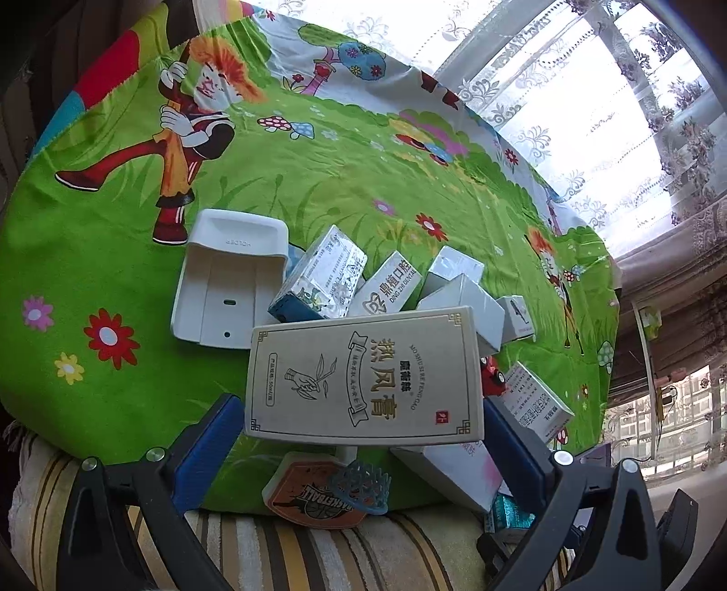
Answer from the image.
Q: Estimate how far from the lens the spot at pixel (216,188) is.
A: 0.179 m
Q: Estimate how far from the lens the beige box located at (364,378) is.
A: 0.097 m
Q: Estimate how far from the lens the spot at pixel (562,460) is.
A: 0.057 m
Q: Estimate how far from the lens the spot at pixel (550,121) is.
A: 0.438 m
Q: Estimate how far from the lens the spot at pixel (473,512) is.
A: 0.166 m
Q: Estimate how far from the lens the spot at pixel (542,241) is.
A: 0.472 m
